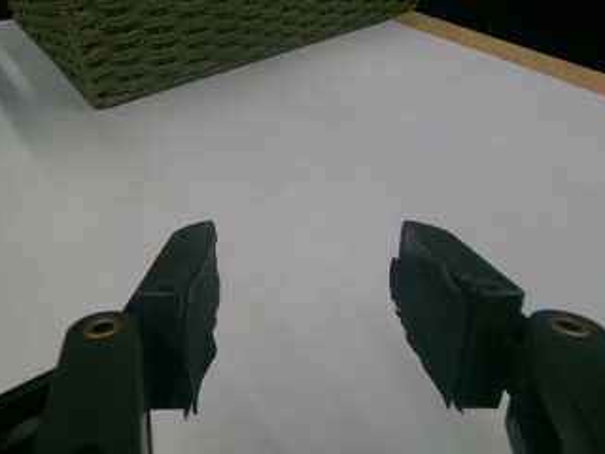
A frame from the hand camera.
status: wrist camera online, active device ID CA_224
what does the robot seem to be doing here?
It's holding its empty gripper open over the table, with no clear task under way yet.

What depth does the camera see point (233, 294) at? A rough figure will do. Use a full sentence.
From the viewpoint of this photo, point (233, 294) is 19cm away.

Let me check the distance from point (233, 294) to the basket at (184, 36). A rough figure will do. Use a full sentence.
The 3D distance between point (233, 294) and the basket at (184, 36) comes to 23cm.

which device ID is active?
CA_224

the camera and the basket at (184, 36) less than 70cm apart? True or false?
true

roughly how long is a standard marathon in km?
About 42.2 km

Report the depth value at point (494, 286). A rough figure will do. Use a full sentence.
The range from the camera to point (494, 286) is 7cm.

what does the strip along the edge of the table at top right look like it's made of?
It looks like wood.

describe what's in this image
An open two-jaw gripper with dark, worn pads is over a white surface, with a green woven object near the top edge.

